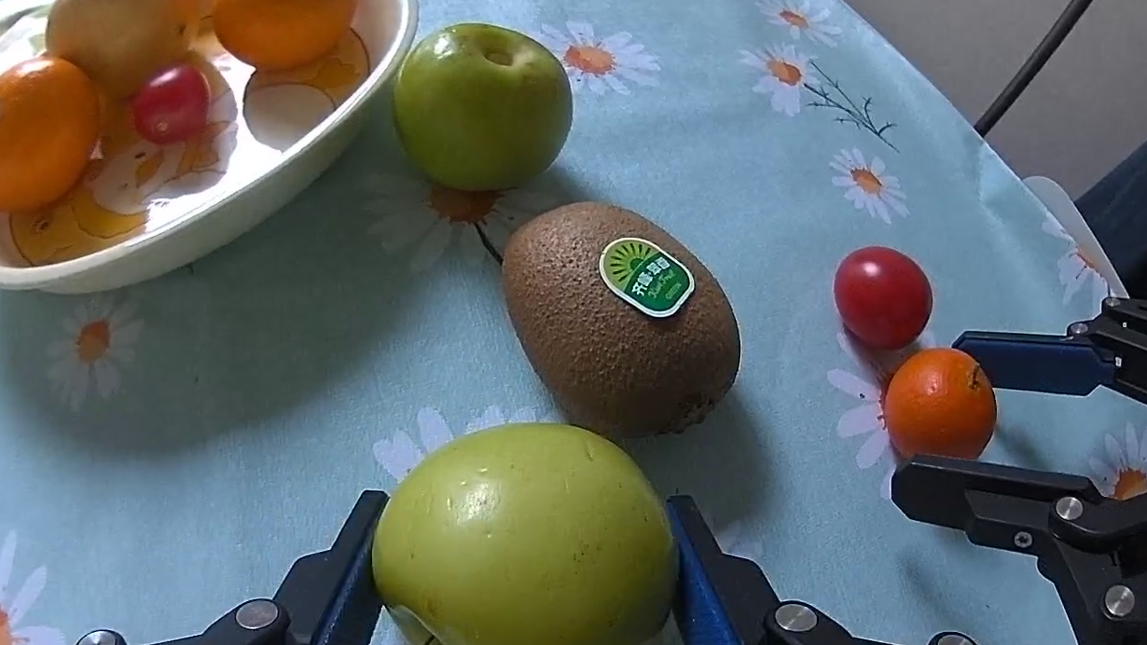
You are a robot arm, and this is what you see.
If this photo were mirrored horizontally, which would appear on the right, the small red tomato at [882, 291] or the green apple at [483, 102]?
the green apple
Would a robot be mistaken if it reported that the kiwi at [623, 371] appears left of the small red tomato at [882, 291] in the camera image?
no
